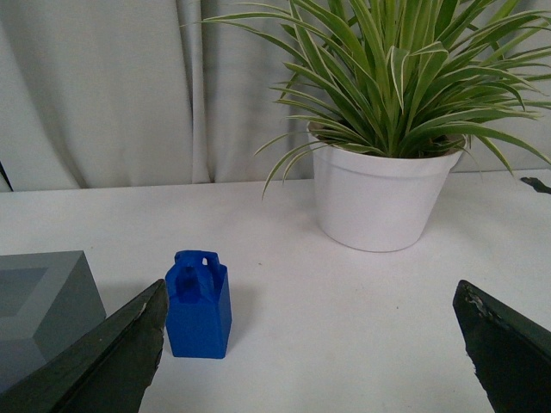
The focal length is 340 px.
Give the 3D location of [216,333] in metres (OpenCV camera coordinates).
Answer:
(-0.048, 0.099, 0.276)

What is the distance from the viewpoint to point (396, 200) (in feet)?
1.20

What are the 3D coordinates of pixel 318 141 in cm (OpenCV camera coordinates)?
(4.4, -7.3, 36.1)

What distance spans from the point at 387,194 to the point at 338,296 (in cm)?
11.9

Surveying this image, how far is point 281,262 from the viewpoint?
1.315 feet

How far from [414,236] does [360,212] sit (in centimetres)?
8.4

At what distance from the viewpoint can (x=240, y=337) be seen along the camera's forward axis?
0.31m

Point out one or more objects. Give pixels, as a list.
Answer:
- green plant (392, 95)

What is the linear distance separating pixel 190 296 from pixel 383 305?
192 millimetres

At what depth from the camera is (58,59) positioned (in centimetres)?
45.3

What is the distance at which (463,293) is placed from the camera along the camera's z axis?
9.5cm

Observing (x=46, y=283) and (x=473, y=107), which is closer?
(x=46, y=283)

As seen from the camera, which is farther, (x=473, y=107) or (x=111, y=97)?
(x=111, y=97)

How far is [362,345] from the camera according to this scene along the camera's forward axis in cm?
30.2

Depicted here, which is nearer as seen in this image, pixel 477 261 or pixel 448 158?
pixel 448 158

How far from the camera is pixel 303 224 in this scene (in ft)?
1.54

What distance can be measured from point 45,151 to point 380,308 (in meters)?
0.53

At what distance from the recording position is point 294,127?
0.54 metres
